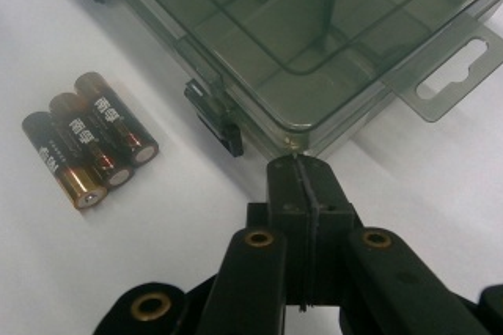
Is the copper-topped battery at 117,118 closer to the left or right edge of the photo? left
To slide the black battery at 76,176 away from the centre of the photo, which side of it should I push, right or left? right
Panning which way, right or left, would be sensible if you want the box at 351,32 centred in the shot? right
